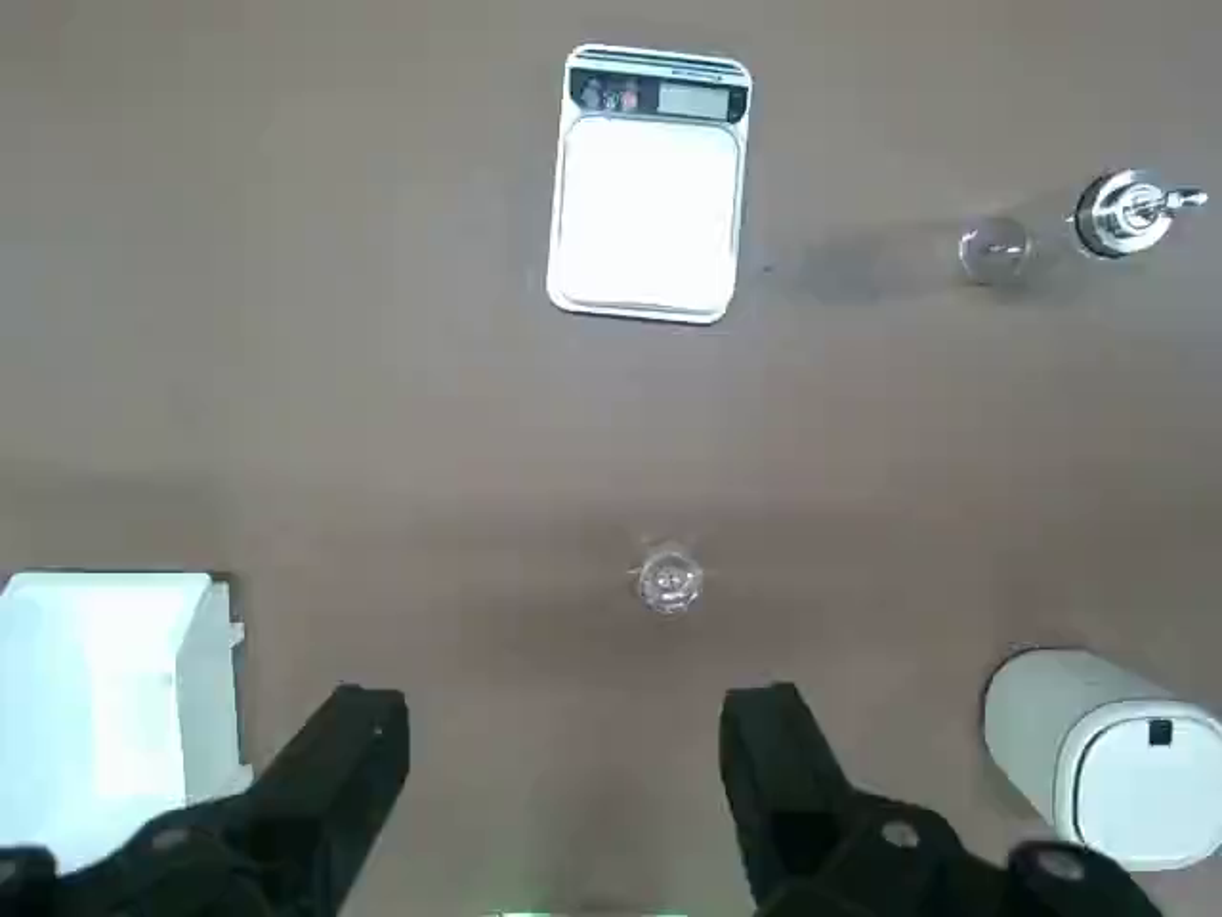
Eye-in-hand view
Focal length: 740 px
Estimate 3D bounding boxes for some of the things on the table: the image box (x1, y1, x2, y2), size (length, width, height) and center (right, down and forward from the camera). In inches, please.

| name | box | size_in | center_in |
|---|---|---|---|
| white digital scale | [548, 44, 752, 325] | [8.1, 5.8, 1.3] | [1.2, -8.5, 23.2] |
| small clear glass | [959, 216, 1033, 287] | [2.2, 2.1, 1.0] | [12.6, -6.8, 23.9] |
| small clear glass | [636, 543, 705, 615] | [2.2, 2.2, 1.1] | [2.0, 4.2, 25.1] |

